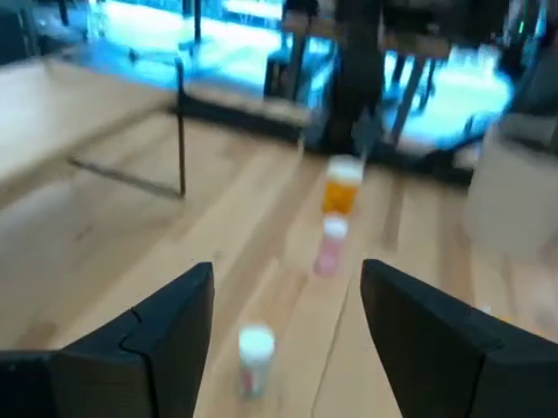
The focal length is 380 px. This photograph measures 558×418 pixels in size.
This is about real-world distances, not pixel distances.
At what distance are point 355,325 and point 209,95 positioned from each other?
0.607 meters

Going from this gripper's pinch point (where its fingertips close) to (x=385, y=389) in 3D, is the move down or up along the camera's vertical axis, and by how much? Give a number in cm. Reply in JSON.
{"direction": "down", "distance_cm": 13.3}

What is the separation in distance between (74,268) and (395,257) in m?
0.366

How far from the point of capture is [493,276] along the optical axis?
46.7 centimetres

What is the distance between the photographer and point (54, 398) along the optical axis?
1.39 inches

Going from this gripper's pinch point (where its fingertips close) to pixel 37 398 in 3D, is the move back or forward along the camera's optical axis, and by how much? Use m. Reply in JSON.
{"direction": "back", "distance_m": 0.075}

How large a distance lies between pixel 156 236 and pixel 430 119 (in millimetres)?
3156

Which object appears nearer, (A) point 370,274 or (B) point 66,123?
(A) point 370,274

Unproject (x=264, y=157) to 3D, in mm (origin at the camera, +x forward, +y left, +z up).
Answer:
(635, 26, 87)

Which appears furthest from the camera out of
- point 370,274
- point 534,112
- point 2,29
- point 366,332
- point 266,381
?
point 2,29

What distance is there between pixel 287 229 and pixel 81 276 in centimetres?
24.5

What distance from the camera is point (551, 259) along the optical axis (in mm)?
511

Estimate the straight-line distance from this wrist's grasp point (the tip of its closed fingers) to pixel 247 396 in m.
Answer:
0.231

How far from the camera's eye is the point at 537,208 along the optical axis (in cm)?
43.6

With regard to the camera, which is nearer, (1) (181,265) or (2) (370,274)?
(2) (370,274)

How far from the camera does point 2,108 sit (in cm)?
32.8

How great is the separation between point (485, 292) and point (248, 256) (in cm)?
27.3

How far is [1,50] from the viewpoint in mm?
2702

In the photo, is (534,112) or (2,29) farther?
(2,29)

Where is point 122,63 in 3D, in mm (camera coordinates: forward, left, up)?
(3397, 1454, 1355)

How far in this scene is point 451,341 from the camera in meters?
0.067

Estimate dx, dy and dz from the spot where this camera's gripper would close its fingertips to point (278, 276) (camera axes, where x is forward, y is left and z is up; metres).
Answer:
(0.303, 0.004, -0.054)

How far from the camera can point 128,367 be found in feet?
0.168

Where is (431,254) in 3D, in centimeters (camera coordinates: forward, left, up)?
(48.4, -19.0, -5.8)

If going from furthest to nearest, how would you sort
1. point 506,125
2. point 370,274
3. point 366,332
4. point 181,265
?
1. point 506,125
2. point 181,265
3. point 366,332
4. point 370,274

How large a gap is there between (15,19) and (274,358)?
11.400 ft

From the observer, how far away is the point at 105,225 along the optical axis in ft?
1.439
